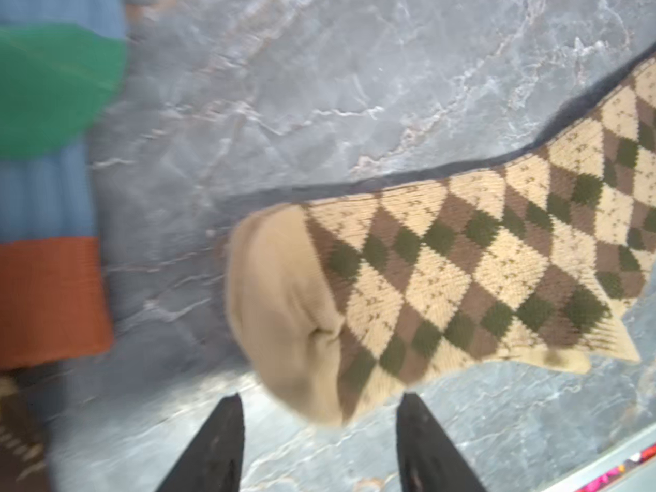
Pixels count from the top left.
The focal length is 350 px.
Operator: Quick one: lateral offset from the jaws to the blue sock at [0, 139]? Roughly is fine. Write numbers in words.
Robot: ten centimetres left
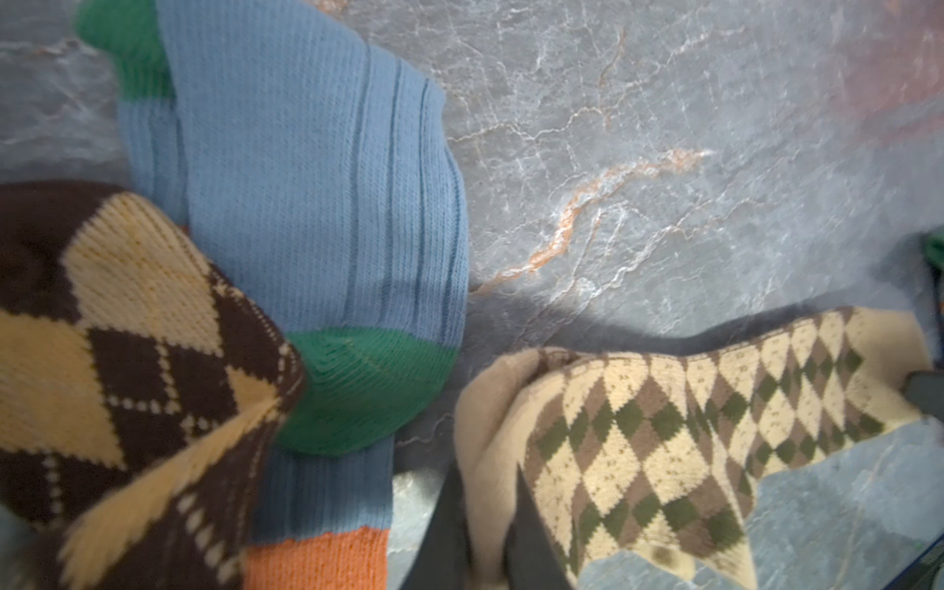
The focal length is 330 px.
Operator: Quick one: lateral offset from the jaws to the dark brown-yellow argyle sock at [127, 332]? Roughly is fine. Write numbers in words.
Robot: nine centimetres left
